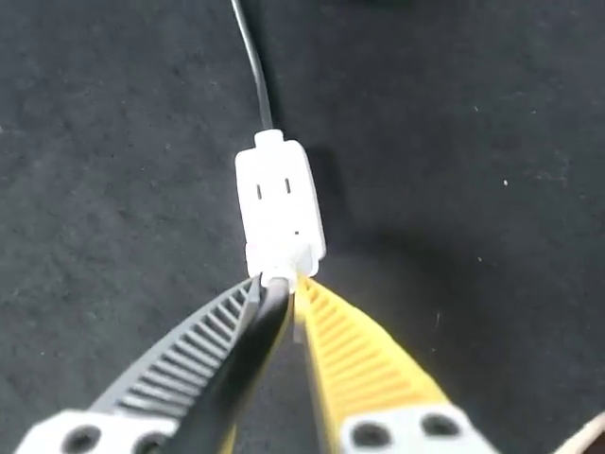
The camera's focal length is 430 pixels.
What depth does the camera see the white two-slot outlet socket block at?

It's about 16.1 cm away.

What's the white two-slot outlet socket block's width?

Something like 2.9 cm.

